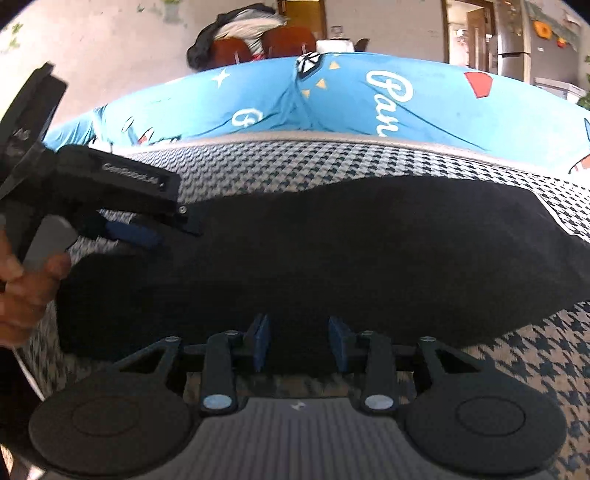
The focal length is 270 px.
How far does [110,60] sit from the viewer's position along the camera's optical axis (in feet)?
2.96

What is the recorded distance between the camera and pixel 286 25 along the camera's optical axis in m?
1.27

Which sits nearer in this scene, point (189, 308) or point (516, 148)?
point (189, 308)

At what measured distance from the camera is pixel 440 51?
2683 mm

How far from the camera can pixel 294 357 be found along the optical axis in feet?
0.48

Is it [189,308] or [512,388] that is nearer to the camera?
[512,388]

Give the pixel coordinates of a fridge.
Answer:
(513, 41)

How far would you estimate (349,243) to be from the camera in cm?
21.9

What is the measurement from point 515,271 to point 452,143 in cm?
32.7

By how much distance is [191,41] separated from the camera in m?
1.37

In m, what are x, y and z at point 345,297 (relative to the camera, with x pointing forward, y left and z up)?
(0.178, -0.032, -0.027)

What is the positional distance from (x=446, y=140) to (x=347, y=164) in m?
0.21

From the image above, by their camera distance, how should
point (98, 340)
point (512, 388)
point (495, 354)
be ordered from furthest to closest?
point (98, 340)
point (495, 354)
point (512, 388)

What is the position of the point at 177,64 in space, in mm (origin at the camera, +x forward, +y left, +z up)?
(1354, 785, 1262)

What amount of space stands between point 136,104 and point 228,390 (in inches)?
32.92

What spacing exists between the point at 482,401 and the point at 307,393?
96mm

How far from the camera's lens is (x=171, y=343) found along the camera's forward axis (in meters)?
0.08

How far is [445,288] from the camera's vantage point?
0.17 metres
